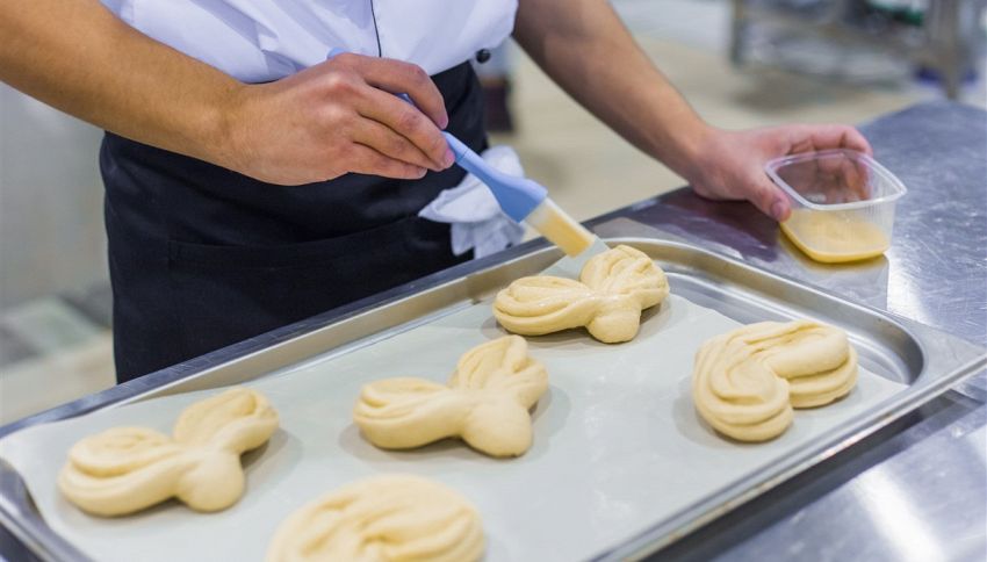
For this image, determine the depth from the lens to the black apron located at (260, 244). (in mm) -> Estimated at 1276 mm.
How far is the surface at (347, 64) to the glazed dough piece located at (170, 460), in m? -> My estimate is 0.290 m.
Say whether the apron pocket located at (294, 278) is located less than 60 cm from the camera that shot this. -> No
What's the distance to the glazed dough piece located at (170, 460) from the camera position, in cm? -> About 99.6 cm from the camera.
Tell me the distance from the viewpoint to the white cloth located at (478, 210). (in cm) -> 132.3 cm from the camera.
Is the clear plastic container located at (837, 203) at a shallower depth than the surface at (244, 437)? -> No
